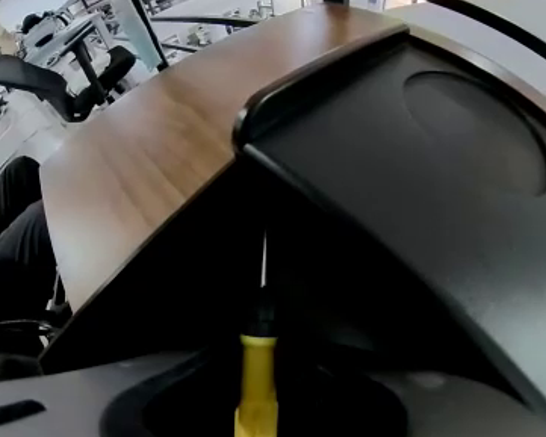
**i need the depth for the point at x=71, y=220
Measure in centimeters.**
16.7 centimeters.

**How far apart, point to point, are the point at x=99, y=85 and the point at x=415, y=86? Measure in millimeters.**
1569 millimeters.

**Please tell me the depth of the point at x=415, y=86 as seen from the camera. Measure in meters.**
0.096 meters.

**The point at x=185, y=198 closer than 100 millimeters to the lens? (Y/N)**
N.

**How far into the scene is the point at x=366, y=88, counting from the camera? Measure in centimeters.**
9.6 centimeters.

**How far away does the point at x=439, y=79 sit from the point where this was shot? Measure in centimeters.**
9.9 centimeters.

